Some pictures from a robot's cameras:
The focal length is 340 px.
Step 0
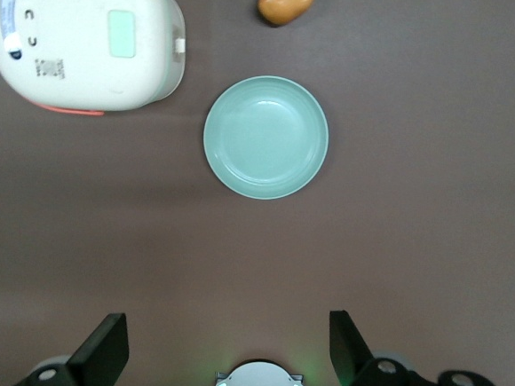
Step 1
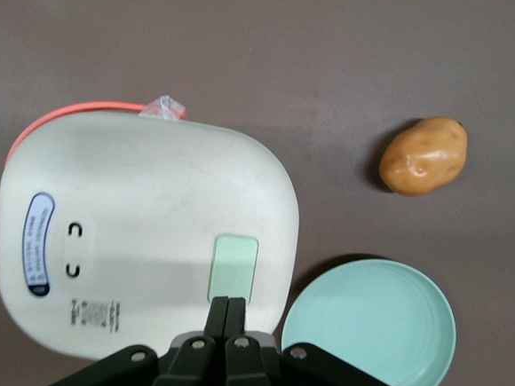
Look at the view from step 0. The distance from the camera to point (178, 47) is 44 cm.
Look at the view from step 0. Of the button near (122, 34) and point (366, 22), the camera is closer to the button near (122, 34).
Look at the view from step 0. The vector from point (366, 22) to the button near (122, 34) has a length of 36 cm.
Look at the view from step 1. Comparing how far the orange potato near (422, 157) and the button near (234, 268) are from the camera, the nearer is the button.
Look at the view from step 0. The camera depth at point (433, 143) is 57 cm.
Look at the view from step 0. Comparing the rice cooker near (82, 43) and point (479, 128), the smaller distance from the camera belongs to the rice cooker near (82, 43).
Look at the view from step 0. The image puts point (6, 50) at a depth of 35 cm.
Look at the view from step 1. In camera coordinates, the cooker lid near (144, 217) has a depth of 19 cm.
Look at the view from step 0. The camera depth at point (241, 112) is 55 cm.
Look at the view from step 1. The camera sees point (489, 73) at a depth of 37 cm.
